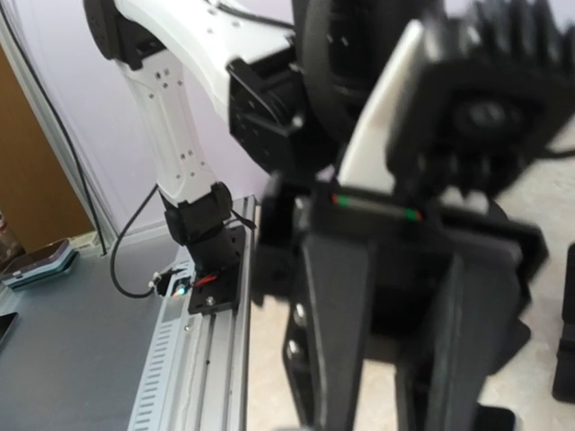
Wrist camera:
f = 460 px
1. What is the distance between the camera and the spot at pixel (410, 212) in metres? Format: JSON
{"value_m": 0.147}
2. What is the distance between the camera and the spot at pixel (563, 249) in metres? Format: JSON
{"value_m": 0.479}
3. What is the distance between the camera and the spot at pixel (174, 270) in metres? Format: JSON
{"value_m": 0.706}
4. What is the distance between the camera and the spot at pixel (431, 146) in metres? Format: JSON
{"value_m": 0.102}
